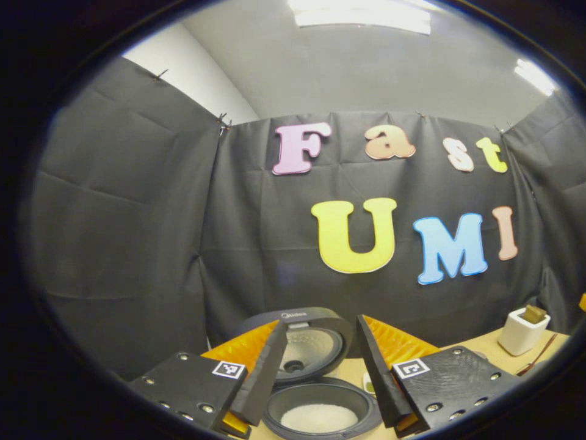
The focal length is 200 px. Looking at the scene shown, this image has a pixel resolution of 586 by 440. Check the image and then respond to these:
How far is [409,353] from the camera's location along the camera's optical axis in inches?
2.75

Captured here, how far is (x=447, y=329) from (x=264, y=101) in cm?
338.0

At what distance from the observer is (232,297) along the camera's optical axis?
2.512 ft

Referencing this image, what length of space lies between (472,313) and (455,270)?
28.7cm

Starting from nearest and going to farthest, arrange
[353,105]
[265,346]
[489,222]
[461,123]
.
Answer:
[265,346], [489,222], [461,123], [353,105]

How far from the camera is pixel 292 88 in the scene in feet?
6.788

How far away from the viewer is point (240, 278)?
0.780 meters

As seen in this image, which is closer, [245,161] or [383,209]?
[383,209]

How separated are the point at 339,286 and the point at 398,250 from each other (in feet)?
0.932

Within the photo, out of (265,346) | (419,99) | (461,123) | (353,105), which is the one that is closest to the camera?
(265,346)

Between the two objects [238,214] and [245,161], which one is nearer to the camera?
[238,214]

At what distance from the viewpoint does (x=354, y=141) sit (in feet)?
2.901

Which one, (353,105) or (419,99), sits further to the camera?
(353,105)

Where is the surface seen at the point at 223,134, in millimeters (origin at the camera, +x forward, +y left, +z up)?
(1089, 464, 612)

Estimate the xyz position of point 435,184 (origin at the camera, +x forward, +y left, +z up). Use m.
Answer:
(0.707, -0.649, 0.190)

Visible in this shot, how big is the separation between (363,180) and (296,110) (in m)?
2.469

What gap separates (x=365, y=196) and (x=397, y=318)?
604 mm

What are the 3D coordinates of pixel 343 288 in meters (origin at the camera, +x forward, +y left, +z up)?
(0.691, -0.188, -0.301)

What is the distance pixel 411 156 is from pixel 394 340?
0.970 metres

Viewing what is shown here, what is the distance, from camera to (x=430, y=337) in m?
0.532

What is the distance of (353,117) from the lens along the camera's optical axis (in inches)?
36.96

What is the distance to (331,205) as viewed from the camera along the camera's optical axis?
0.791 m

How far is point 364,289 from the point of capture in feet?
2.207
